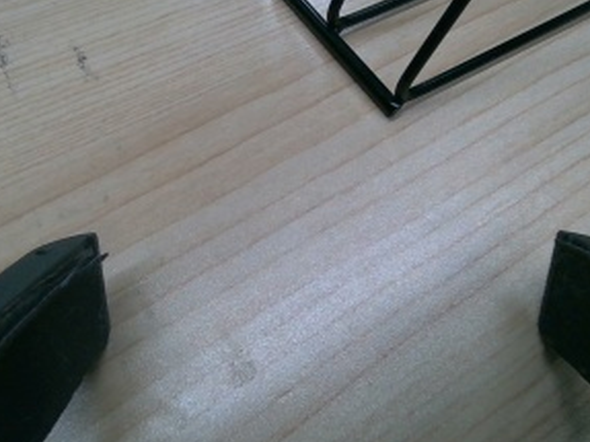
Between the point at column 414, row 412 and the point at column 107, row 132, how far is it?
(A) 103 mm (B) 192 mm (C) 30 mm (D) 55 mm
A
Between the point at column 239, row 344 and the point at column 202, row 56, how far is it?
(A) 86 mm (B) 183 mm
A
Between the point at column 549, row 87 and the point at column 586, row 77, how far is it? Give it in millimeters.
12 mm
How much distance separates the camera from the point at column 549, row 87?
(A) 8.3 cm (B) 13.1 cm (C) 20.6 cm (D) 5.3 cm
B
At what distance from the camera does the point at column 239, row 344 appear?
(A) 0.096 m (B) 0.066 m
A
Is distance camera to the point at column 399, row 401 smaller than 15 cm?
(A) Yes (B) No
A
